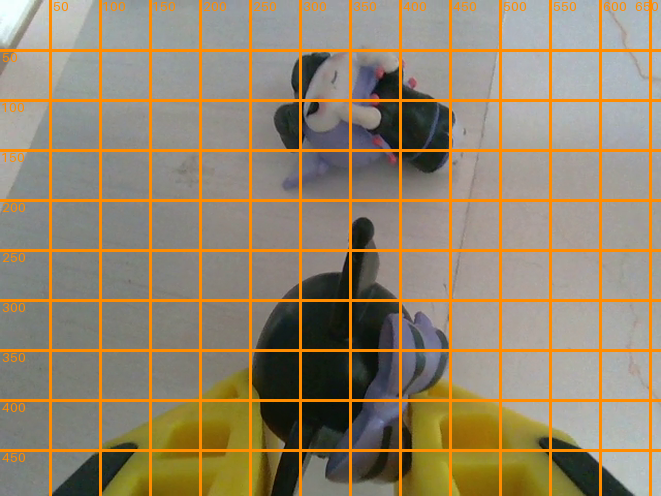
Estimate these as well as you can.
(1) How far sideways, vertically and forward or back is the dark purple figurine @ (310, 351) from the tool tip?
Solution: I'd say 0.01 m to the left, 0.02 m up and 0.01 m back.
